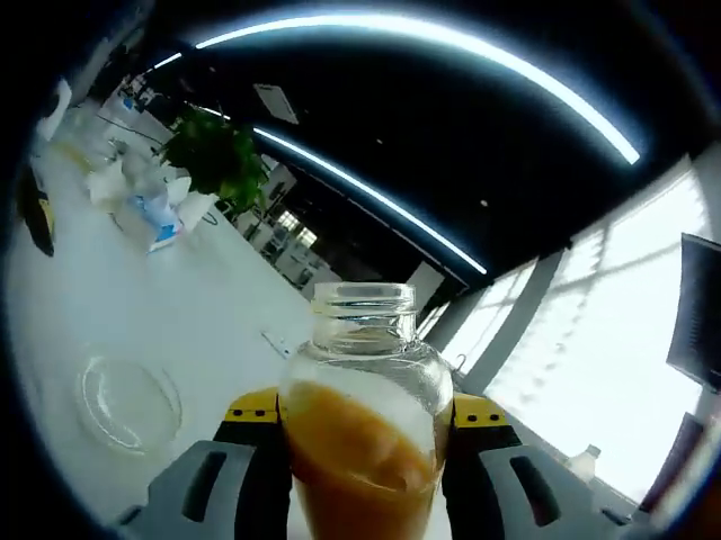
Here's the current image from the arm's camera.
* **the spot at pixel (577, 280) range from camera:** 153.2 centimeters
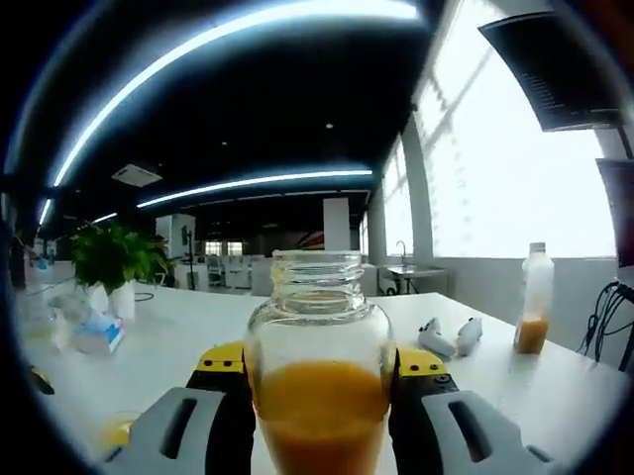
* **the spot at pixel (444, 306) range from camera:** 66.6 centimeters
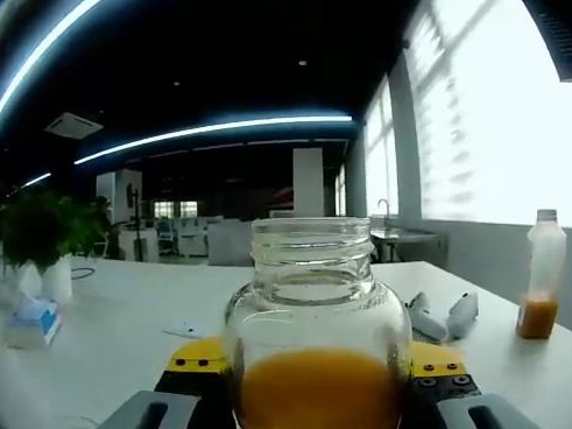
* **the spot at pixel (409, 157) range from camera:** 216.4 centimeters
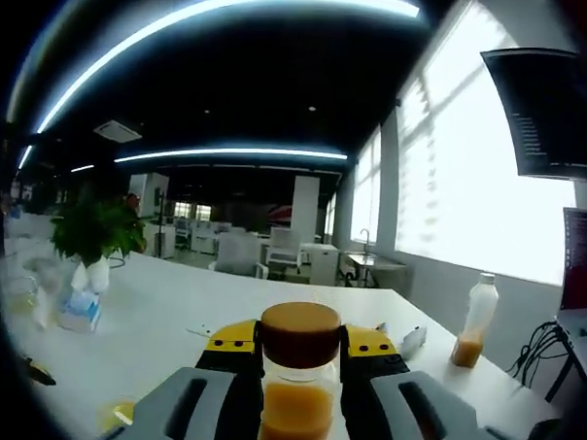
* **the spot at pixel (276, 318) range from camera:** 10.1 centimeters
